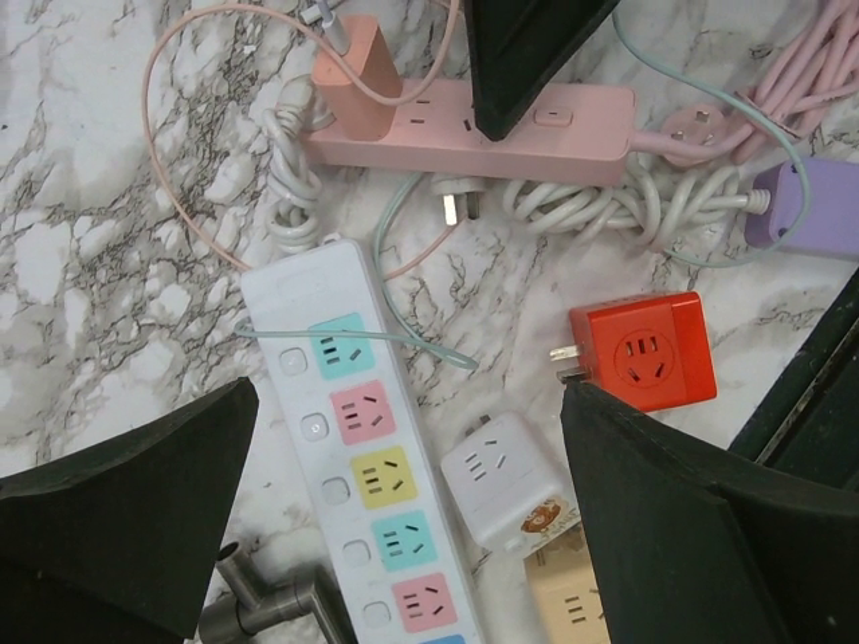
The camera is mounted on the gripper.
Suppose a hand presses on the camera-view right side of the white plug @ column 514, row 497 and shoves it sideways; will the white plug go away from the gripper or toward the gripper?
toward the gripper
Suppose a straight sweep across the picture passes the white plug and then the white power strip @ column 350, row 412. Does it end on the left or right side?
left
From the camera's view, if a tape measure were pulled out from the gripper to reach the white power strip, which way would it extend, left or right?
left
